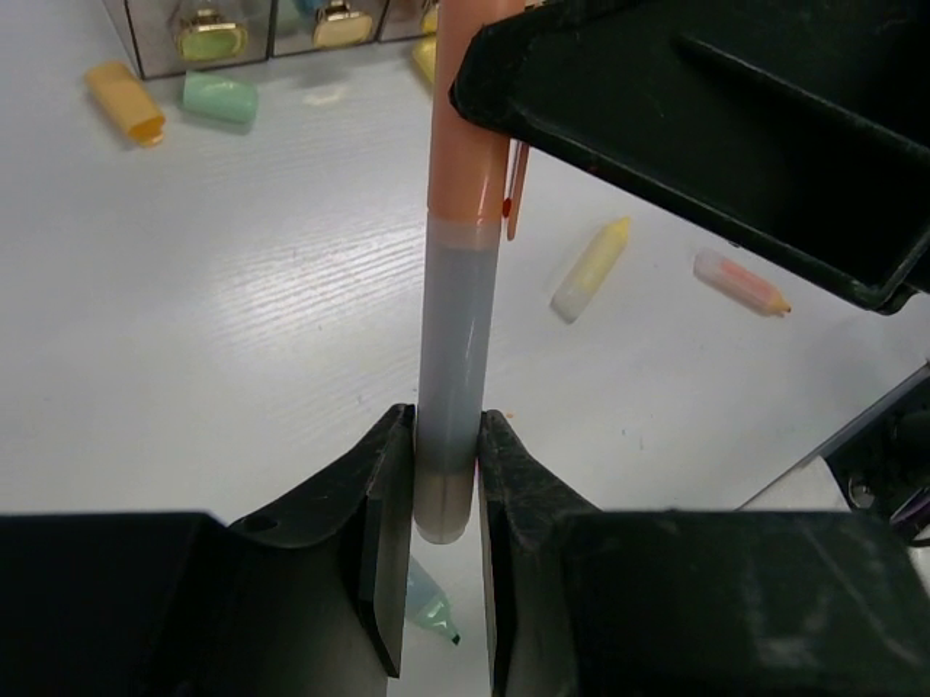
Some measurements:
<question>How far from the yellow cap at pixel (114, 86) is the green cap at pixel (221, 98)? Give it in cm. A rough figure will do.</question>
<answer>5 centimeters</answer>
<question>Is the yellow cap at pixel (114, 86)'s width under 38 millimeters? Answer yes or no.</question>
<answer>yes</answer>
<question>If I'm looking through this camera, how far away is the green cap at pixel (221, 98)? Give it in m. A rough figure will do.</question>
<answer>0.33 meters</answer>
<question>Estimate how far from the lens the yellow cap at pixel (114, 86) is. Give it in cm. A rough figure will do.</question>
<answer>30 centimeters</answer>
